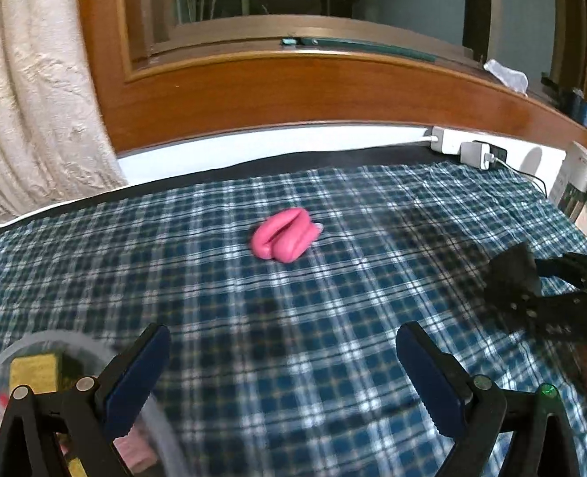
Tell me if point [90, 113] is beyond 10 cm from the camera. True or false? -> True
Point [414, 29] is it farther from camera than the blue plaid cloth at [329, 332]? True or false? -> True
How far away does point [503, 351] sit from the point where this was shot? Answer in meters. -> Approximately 0.159 m
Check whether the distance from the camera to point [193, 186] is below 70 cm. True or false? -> True
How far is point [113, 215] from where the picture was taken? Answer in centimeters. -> Approximately 28.8 cm
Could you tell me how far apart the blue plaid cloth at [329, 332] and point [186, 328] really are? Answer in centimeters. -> Approximately 10.3 cm
